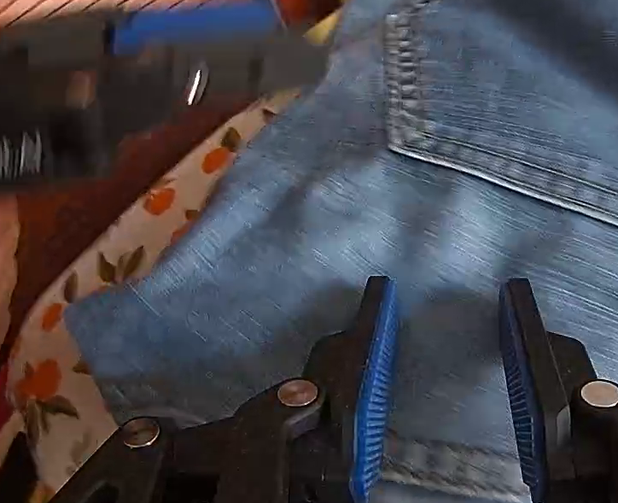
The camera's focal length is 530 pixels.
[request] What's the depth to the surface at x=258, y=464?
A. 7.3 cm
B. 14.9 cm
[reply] A
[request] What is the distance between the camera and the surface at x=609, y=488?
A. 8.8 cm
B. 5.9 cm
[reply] B
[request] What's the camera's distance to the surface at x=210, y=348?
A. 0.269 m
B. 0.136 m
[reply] B
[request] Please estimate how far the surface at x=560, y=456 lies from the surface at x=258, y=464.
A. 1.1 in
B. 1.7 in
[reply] B
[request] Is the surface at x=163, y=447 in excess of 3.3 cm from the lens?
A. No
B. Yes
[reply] B
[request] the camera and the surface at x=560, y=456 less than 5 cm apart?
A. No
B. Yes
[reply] A
